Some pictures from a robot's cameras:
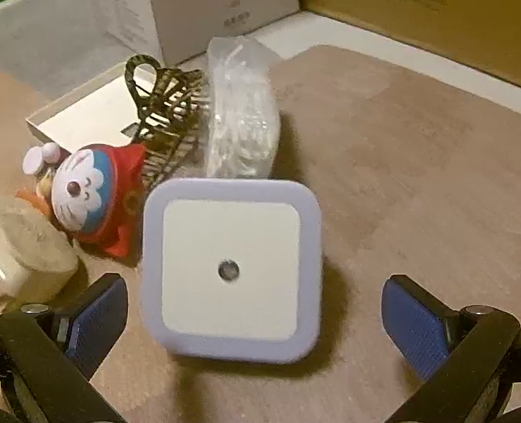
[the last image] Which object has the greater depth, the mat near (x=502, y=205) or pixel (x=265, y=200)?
the mat near (x=502, y=205)
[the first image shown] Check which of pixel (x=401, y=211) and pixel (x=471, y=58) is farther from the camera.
pixel (x=471, y=58)
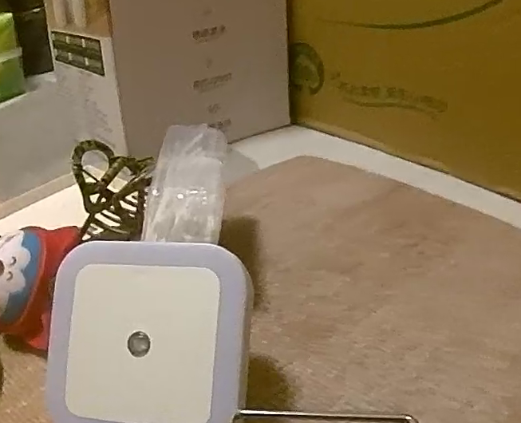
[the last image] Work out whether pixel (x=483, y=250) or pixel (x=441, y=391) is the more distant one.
pixel (x=483, y=250)
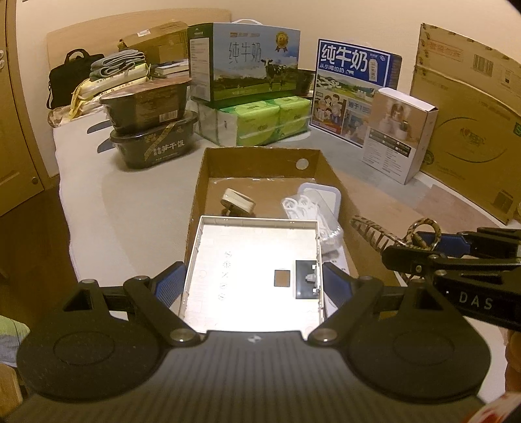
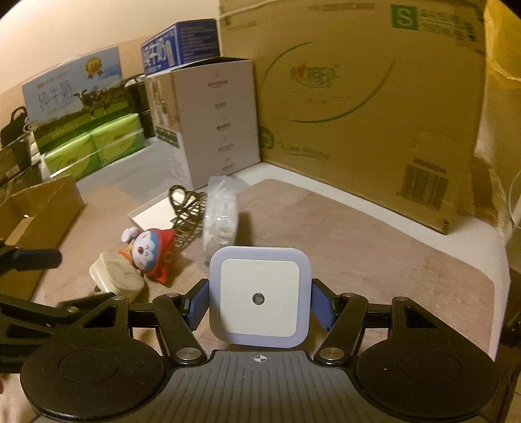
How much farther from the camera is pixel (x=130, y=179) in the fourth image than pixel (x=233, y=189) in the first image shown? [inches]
9.1 in
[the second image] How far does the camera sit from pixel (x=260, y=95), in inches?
roughly 16.5 in
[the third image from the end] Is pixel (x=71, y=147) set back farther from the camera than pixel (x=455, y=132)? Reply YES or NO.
YES
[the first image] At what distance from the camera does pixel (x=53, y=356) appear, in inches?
roughly 3.1 in
